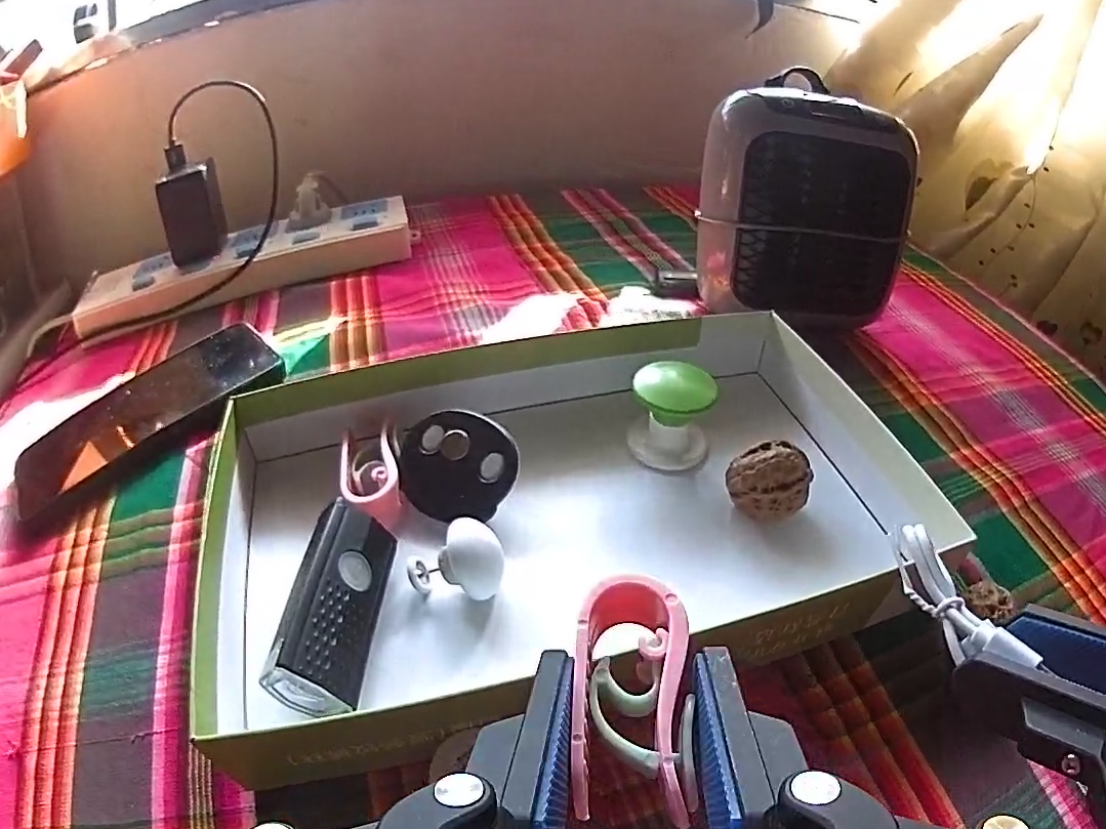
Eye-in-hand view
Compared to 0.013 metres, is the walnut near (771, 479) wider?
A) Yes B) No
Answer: A)
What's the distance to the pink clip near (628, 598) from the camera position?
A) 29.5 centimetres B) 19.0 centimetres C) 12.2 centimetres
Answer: C)
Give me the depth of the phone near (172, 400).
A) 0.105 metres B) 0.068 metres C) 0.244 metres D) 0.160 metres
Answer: C)
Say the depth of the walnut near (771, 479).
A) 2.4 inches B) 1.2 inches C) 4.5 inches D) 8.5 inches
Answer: D)
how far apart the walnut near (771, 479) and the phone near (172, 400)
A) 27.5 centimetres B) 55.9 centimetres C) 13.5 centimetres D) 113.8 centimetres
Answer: A)
